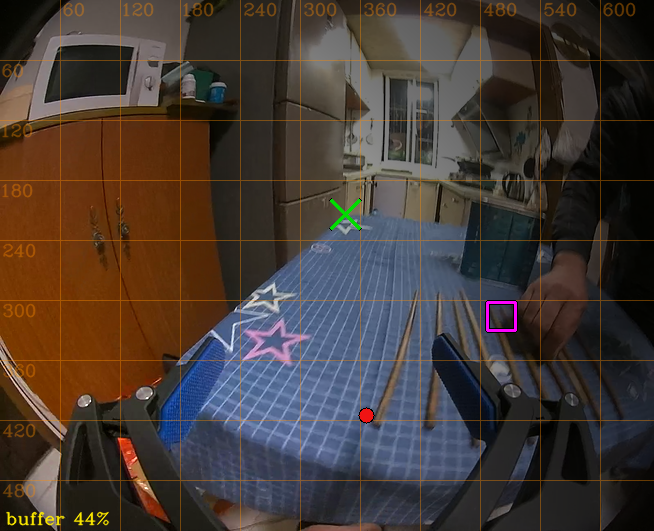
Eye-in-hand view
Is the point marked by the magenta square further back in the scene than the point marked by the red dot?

Yes

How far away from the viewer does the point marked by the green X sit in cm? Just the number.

173.1

